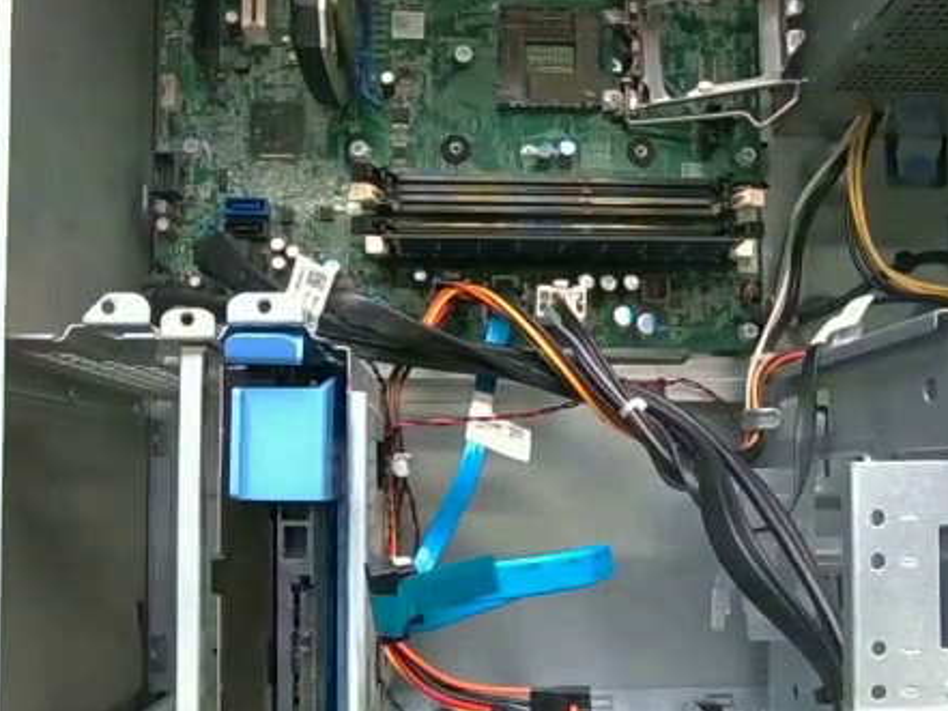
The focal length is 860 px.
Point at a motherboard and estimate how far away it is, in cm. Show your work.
Position in the image: (394, 104)
Opposite edges: (158, 141), (762, 141)
Size in pixels = 762 − 158 = 604 px
Actual size ≈ 24.2 cm
Distance from the camera = focal length × actual size / size in pixels = 860 × 24.2 / 604 = 34.5 cm
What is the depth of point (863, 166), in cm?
32.8
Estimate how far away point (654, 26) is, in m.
0.339
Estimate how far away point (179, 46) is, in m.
0.339
